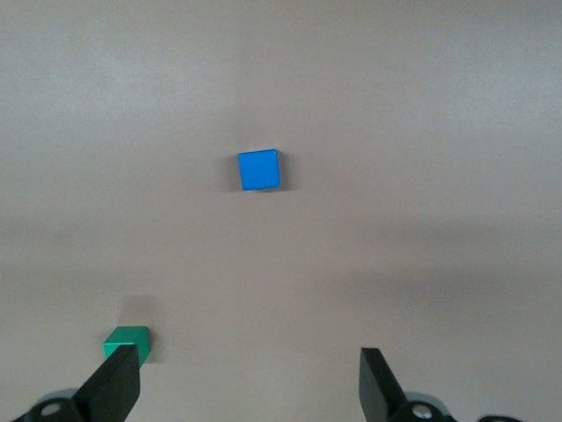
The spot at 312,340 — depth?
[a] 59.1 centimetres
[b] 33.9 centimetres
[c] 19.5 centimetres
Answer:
a
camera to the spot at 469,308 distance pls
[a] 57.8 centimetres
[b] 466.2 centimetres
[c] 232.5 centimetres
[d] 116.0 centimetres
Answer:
a
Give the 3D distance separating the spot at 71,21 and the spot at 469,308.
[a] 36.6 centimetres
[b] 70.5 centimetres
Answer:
b
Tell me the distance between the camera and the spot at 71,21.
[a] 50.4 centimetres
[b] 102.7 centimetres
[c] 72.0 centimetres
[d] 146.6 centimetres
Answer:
a
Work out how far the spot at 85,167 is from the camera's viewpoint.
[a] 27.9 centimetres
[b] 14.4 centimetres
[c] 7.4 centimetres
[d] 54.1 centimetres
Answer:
d
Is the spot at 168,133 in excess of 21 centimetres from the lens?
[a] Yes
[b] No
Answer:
a
